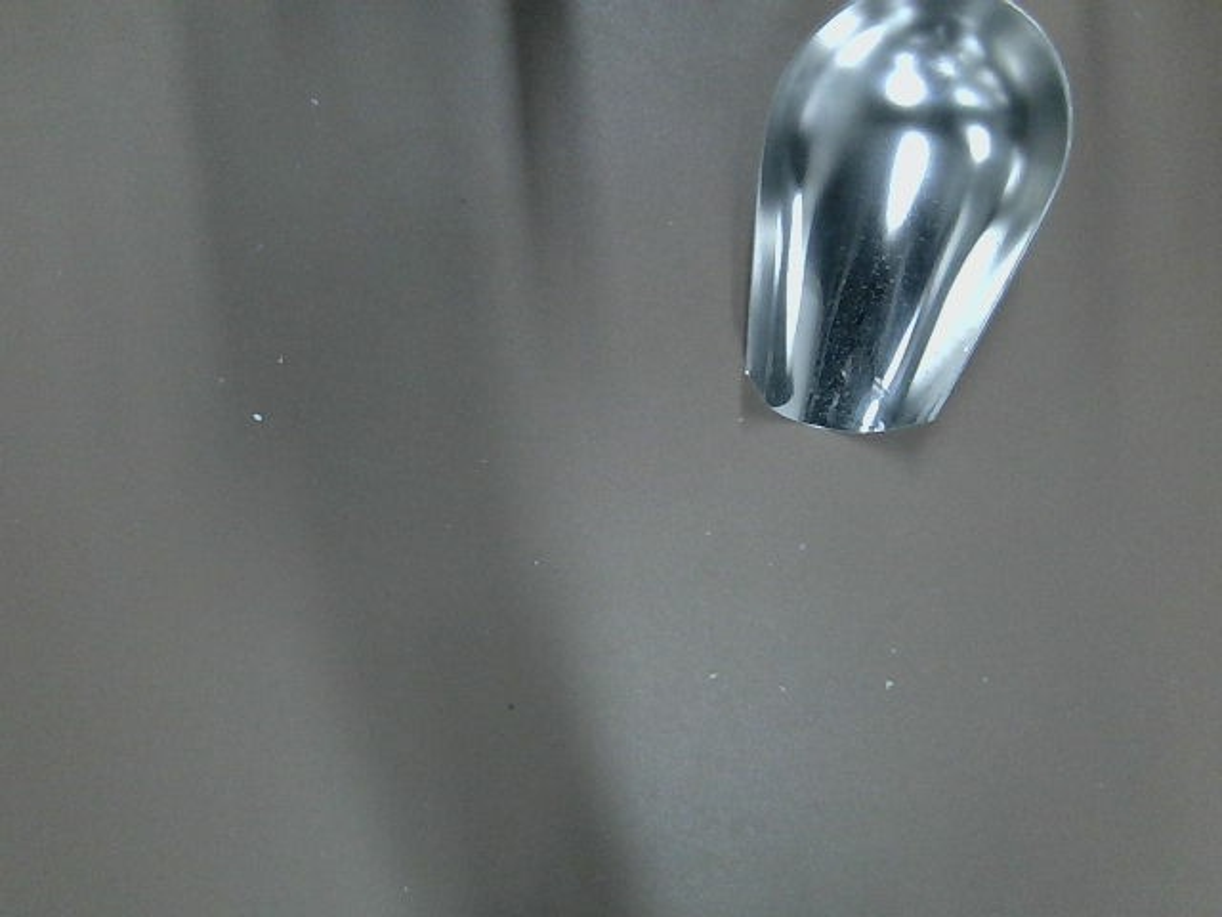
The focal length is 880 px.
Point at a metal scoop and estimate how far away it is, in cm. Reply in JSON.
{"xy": [923, 119], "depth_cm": 29.4}
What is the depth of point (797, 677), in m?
0.339
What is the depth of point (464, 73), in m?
0.322
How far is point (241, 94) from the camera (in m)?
0.325
